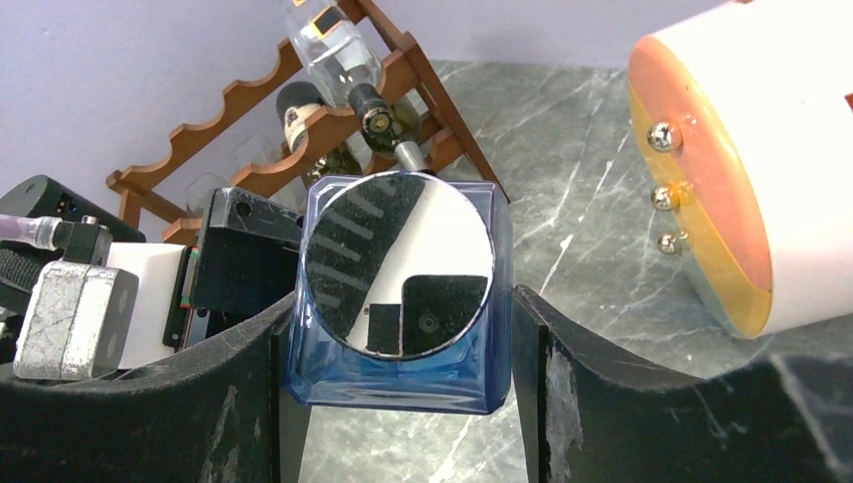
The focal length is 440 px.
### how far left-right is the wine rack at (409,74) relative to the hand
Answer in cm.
2 centimeters left, more or less.

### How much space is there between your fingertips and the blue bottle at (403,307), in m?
The fingertips are 0.05 meters from the blue bottle at (403,307).

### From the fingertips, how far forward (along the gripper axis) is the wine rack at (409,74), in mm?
About 312 millimeters, forward only.

